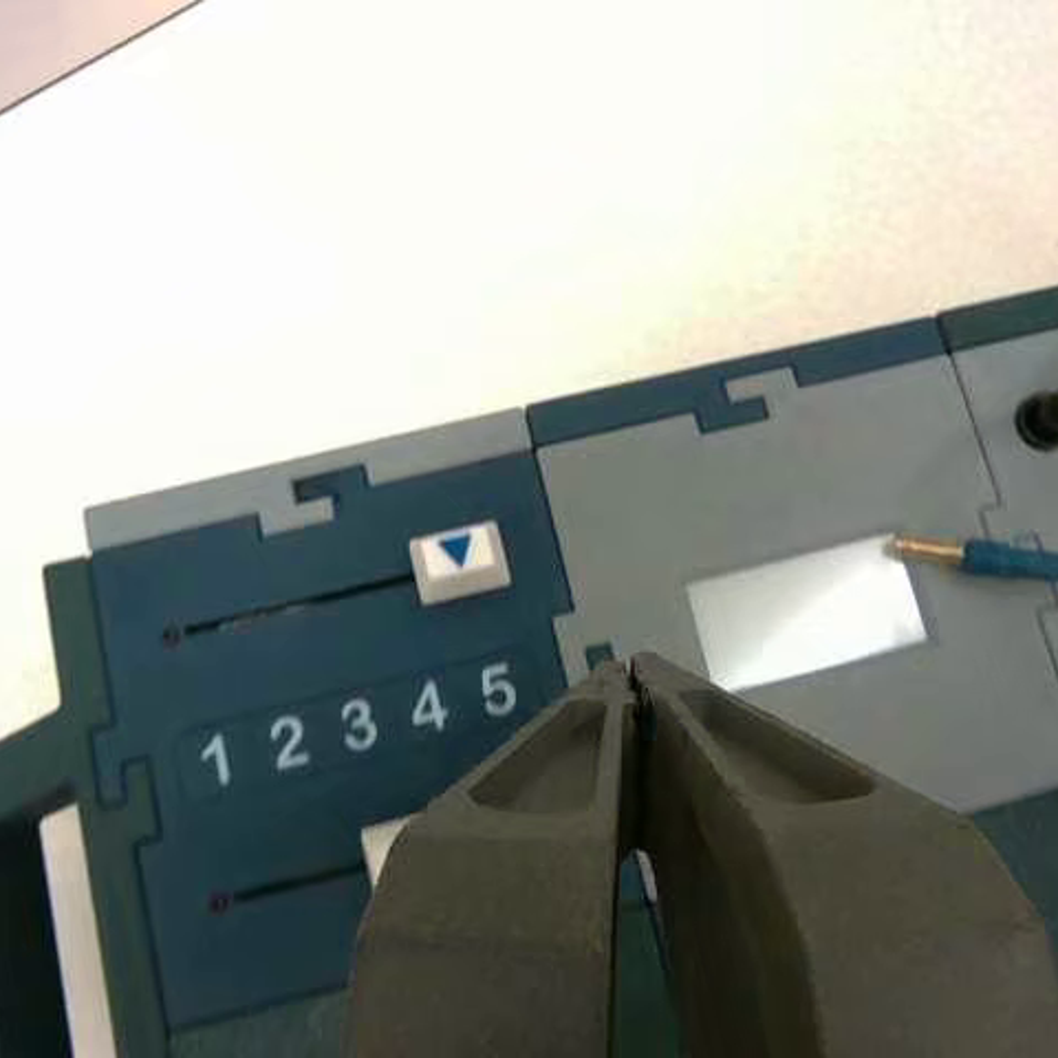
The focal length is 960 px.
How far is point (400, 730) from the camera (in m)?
0.20
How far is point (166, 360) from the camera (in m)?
0.30
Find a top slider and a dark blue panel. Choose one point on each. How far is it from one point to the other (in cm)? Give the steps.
Top slider: at (459, 560), depth ≈ 19.2 cm
Dark blue panel: at (298, 662), depth ≈ 20.1 cm
Gap in the image plane ≈ 4.1 cm
Depth gap = 20.1 − 19.2 = 0.9 cm
Total distance = √(gap in the image plane² + depth gap²) = √(4.1² + 0.9²) = 4.2 cm
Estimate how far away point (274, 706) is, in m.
0.20
